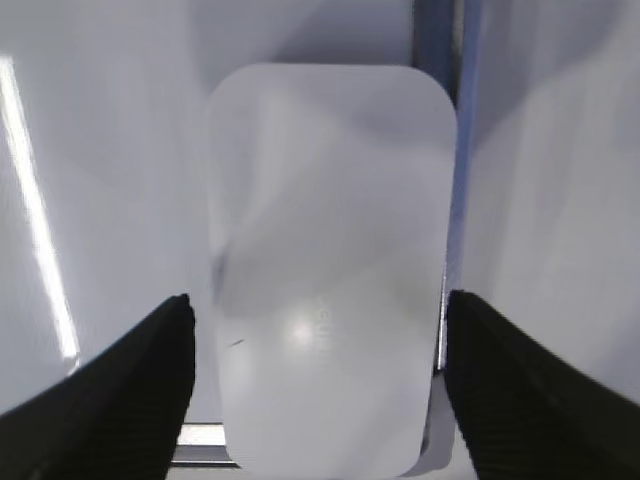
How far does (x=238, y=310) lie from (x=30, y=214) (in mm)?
83

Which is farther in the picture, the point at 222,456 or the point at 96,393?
the point at 222,456

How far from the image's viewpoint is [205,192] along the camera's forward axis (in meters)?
0.158

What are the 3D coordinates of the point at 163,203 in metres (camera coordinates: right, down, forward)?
(-0.052, -0.006, 0.160)

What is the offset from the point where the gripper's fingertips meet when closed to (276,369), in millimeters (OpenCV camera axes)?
(-12, 17, 20)

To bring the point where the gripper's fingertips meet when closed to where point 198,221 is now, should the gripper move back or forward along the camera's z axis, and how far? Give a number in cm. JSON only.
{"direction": "forward", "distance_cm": 4.1}

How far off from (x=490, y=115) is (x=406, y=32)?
1.52 inches

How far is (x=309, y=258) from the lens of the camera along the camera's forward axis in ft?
0.421

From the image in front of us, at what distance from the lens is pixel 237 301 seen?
0.134 metres

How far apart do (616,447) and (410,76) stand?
8.5 cm

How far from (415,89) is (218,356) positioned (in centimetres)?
9.0

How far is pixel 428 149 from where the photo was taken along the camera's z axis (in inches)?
4.72

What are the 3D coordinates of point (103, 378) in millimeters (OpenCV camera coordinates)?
(-36, 26, 82)

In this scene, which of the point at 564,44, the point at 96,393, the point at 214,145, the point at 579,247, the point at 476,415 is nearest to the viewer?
the point at 96,393

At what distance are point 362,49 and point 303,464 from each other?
130 mm

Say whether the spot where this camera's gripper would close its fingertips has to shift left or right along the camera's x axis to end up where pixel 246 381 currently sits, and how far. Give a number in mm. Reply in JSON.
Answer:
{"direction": "left", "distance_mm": 21}

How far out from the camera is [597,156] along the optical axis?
15.7 centimetres

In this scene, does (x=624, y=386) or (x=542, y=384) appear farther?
(x=624, y=386)

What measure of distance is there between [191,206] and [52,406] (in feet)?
0.302

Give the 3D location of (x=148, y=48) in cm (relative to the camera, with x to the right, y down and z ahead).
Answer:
(-5.0, -5.0, 14.2)

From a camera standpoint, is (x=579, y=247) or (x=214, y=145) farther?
(x=579, y=247)

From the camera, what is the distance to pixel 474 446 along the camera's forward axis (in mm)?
104

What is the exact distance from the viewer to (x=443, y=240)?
4.96 inches

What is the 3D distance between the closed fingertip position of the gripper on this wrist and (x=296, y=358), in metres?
0.024

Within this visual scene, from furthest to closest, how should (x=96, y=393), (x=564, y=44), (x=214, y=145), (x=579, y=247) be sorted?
(x=579, y=247), (x=564, y=44), (x=214, y=145), (x=96, y=393)

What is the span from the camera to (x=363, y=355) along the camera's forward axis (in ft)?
0.455

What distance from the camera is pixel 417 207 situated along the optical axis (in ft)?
0.405
